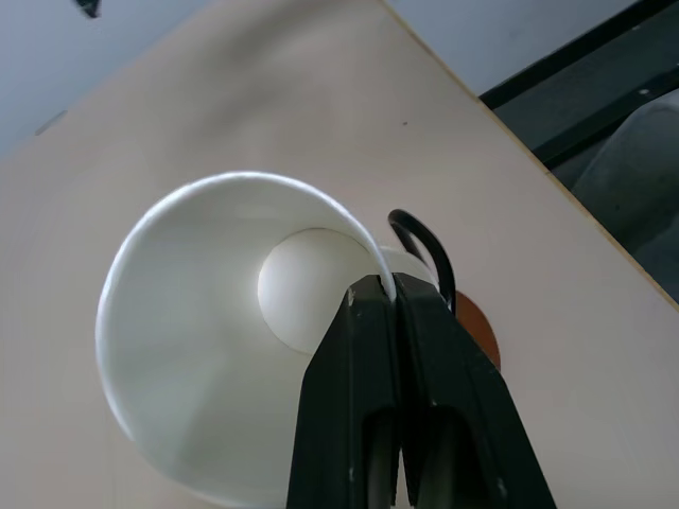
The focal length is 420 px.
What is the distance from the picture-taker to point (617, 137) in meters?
0.367

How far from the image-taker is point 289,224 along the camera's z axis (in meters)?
0.139

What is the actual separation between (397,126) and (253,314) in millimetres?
245

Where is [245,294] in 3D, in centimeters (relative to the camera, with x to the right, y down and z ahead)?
(-3.3, 1.3, 14.7)

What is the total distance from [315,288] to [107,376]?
0.242 ft

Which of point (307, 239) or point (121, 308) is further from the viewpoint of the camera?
point (307, 239)

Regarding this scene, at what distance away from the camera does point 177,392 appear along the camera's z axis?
0.102 meters

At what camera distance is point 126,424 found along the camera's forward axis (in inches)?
3.42

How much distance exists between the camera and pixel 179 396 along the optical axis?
0.334ft

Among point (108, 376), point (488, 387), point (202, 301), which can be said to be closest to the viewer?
point (488, 387)

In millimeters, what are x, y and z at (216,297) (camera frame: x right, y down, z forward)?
(-39, 13, 132)

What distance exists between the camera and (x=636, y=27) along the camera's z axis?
1.049 m

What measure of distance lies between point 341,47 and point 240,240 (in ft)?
1.119

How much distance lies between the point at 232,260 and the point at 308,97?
0.301 meters

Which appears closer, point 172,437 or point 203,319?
point 172,437

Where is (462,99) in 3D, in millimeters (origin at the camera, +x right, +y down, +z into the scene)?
(98, -126, 332)

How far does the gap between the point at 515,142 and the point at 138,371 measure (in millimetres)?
293

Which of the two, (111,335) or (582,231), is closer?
(111,335)

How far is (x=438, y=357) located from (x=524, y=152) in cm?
27.7

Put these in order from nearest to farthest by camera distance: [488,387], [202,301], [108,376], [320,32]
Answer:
1. [488,387]
2. [108,376]
3. [202,301]
4. [320,32]

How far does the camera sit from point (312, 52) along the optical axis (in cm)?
41.8

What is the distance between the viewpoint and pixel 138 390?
0.304 ft

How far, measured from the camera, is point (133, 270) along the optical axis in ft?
0.292
